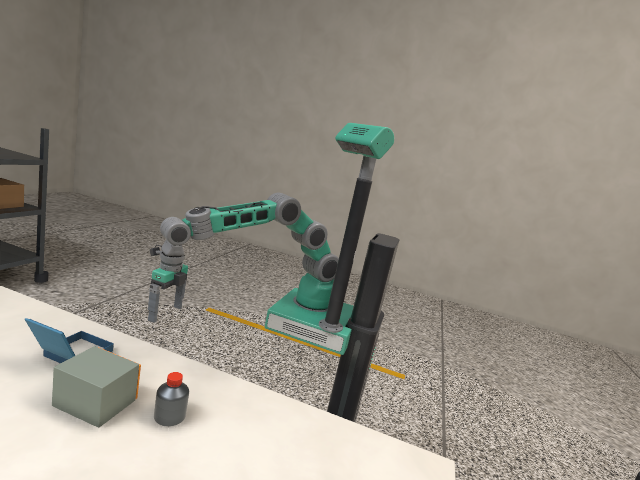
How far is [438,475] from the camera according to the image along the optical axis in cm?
109.8

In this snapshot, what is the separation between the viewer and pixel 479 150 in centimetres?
473.8

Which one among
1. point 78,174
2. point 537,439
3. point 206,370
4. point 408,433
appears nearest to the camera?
point 206,370

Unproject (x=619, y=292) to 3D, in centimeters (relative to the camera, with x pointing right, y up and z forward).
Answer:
(349.1, -61.2, 456.5)

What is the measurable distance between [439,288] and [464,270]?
15.60 inches

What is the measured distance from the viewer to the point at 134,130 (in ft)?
20.01

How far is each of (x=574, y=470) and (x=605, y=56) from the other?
13.558 feet

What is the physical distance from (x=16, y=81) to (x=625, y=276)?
8.15 metres

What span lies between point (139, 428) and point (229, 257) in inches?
159.24

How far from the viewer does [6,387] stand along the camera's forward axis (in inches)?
42.66

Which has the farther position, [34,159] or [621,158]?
[621,158]

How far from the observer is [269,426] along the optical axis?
45.15 inches

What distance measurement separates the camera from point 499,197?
4.76m

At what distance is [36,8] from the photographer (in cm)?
536.0

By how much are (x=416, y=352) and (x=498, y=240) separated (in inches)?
83.56

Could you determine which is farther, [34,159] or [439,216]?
[439,216]

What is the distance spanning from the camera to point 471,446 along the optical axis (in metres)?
2.46

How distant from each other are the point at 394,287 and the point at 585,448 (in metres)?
2.79

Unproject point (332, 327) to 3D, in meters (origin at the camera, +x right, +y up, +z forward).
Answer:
(0.044, -0.311, 1.393)

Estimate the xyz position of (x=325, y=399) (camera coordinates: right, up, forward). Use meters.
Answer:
(0.037, -1.066, 2.619)

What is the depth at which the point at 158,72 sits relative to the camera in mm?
5808

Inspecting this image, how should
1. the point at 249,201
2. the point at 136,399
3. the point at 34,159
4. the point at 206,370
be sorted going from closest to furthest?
the point at 136,399 → the point at 206,370 → the point at 34,159 → the point at 249,201

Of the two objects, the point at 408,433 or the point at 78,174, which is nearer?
the point at 408,433
